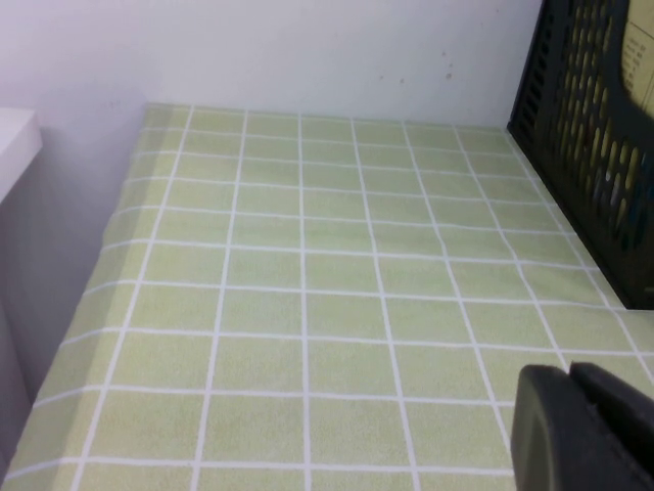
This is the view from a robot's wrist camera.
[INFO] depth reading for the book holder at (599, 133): 18 inches.
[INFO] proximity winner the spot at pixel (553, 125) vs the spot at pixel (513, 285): The spot at pixel (513, 285).
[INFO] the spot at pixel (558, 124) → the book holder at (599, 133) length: 3 inches.
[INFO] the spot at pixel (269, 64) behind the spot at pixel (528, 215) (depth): 3 inches.
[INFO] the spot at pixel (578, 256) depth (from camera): 18 inches.
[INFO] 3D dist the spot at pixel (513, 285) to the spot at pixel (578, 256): 3 inches.
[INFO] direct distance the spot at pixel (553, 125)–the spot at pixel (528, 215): 3 inches.
